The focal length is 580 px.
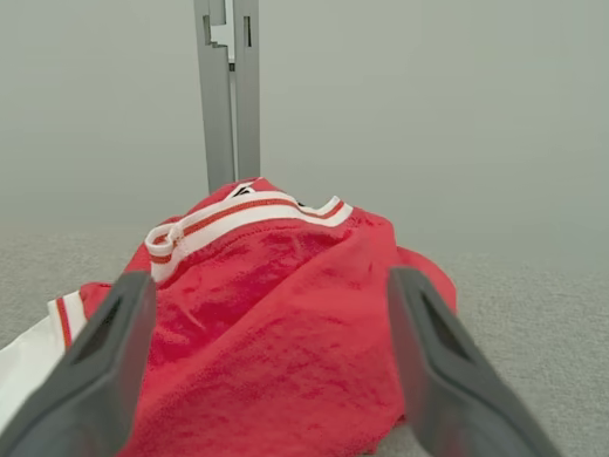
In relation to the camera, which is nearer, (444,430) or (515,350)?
(444,430)

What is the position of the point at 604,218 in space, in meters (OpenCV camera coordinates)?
(0.379, -0.012, 0.768)

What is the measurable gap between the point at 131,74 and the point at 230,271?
58.9 cm

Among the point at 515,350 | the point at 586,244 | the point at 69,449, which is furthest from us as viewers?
the point at 586,244

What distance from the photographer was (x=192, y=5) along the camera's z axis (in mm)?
707

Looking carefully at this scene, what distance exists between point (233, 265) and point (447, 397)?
0.564 feet

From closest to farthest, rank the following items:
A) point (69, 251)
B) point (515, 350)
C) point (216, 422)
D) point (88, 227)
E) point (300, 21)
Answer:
point (216, 422) < point (515, 350) < point (69, 251) < point (88, 227) < point (300, 21)

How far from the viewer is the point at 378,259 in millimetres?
296

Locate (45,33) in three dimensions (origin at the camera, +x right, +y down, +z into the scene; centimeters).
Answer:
(-34.3, -25.8, 74.0)

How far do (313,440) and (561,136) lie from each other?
62.1cm

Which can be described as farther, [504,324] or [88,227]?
[88,227]

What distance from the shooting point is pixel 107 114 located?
78.0cm

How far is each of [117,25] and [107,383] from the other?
2.408 feet

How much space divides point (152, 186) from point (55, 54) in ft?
0.720

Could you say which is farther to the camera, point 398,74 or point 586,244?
point 586,244

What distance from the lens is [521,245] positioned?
791mm

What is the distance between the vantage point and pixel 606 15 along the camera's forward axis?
0.668 m

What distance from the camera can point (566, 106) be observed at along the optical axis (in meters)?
0.714

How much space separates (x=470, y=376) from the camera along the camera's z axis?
83 mm

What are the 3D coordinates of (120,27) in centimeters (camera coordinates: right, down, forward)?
(-23.6, -25.7, 72.7)

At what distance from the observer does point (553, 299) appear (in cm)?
39.7

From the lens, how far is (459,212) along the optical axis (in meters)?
0.787

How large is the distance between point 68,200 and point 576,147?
69.5 centimetres
